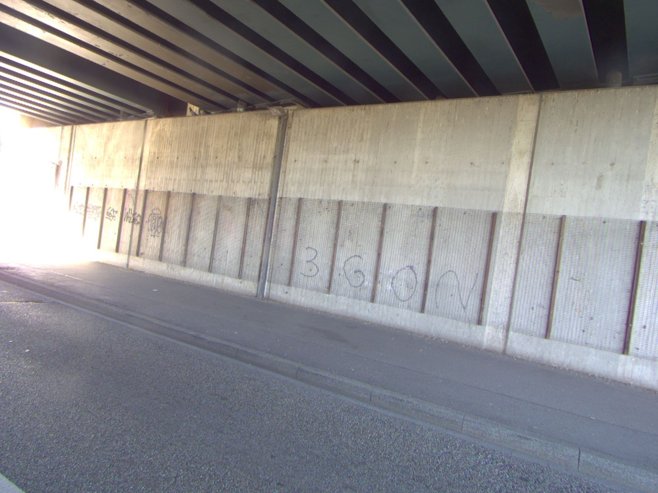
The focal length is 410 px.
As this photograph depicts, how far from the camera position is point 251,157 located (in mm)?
10358

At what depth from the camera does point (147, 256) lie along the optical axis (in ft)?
39.7

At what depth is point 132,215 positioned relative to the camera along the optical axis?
12652 mm

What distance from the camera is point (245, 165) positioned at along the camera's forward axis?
10.4 m

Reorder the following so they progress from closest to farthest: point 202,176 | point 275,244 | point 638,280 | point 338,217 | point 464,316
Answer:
point 638,280 → point 464,316 → point 338,217 → point 275,244 → point 202,176

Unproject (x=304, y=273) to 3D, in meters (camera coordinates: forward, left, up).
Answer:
(9.33, 0.58, -0.61)

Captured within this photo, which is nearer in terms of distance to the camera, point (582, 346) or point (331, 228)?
point (582, 346)

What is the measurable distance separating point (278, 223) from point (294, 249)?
2.74 ft

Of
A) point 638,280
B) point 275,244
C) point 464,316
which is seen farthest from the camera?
point 275,244

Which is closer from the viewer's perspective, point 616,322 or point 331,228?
point 616,322

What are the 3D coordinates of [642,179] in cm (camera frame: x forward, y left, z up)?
(648, -486, 100)

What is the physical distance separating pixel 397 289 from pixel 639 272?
3880 mm

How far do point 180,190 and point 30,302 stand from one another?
521cm

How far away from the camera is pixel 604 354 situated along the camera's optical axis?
6.52 meters

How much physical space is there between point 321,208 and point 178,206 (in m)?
4.81

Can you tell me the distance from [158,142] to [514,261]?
10.4 meters

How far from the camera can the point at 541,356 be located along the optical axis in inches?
272

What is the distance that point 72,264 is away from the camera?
12093 mm

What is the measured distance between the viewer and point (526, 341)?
7.03m

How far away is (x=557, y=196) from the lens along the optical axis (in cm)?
699

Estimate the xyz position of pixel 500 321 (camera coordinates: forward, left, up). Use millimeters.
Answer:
(7316, -3050, -1289)

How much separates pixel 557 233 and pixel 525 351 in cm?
201

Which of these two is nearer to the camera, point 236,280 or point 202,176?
point 236,280
